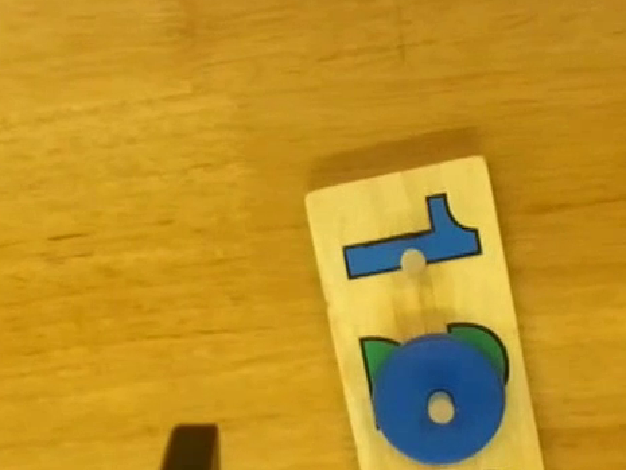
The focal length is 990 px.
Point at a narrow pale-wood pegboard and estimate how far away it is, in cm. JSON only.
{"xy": [378, 307], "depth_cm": 29.4}
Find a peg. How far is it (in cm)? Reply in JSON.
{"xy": [440, 408], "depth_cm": 28.7}
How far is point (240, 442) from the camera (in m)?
0.310
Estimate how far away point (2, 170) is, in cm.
30.4
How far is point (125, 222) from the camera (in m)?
0.303
